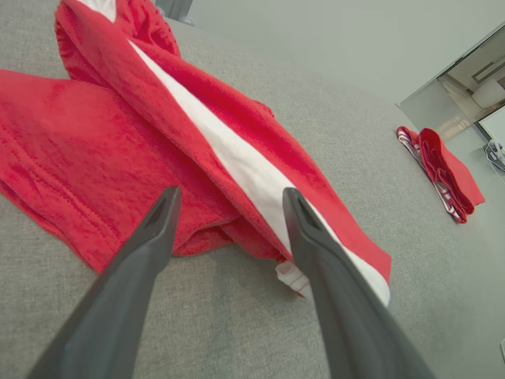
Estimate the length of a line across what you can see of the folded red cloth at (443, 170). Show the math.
Actual span ≈ 14.5 cm
Edge pixels: (418, 132), (472, 213)
Span in the image = √((472 - 418)² + (213 - 132)²) = 97 px
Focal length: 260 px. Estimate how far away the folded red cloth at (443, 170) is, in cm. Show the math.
Distance = focal length · actual span / span in the image = 260 · 14.5 / 97 = 38.9 cm
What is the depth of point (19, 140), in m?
0.13
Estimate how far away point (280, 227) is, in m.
0.12
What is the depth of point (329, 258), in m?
0.07
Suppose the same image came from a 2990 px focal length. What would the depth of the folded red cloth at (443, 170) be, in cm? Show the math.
Distance = focal length · actual span / span in the image = 2990 · 14.5 / 97 = 447.0 cm
